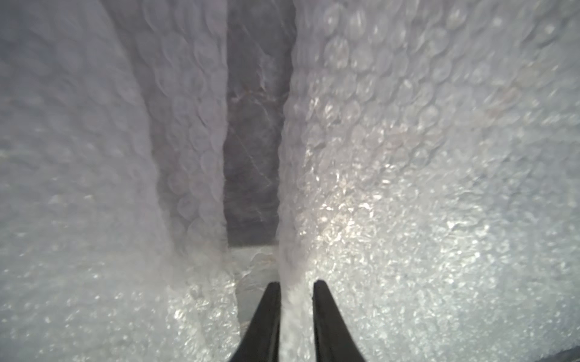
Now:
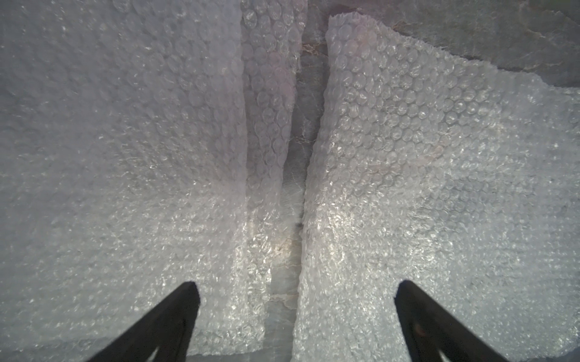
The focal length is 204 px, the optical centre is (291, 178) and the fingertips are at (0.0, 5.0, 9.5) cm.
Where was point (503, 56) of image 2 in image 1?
out of view
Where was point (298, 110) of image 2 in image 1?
[246, 37]
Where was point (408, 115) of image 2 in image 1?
[467, 28]
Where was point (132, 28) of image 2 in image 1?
out of view
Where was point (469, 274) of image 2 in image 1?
[526, 276]
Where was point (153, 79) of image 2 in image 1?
out of view
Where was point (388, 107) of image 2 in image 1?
[428, 13]
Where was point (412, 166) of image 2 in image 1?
[461, 130]
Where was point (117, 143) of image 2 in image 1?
out of view
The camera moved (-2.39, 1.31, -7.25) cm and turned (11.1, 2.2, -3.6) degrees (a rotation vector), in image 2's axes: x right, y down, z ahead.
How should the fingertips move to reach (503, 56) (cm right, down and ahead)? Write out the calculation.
Same point in image 1: out of view, so can't triangulate
Estimated depth ≈ 18.5 cm
Right of the camera ≈ 19.3 cm
Down from the camera ≈ -10.5 cm
From the fingertips = (right, down, depth) - fingertips = (19.3, -10.5, 18.5) - (0.0, 5.0, 9.5) = (19.3, -15.5, 9.0) cm
Between the fingers? no
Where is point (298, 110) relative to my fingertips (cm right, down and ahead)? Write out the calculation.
Same point in image 1: (246, 37)
Lens distortion: small
Corrected for the turn = (246, 37) rotated by (-11.1, -2.2, 3.6) degrees = (250, 86)
Parallax in x = 250 - 298 = -48 px
Pixels from centre = 250 - 291 = -41 px
Depth = (focal length × move right - pixels from centre × move ahead) / parallax = (204 × (-2.39) - (-41) × (-7.25)) / (-48) = (-487.56 - 297.25) / (-48) = -784.81 / (-48) = 16.4 cm
Right of the camera ≈ 0.5 cm
Down from the camera ≈ -5.1 cm
From the fingertips = (right, down, depth) - fingertips = (0.5, -5.1, 16.4) - (0.0, 5.0, 9.5) = (0.5, -10.1, 6.9) cm
Between the fingers? no
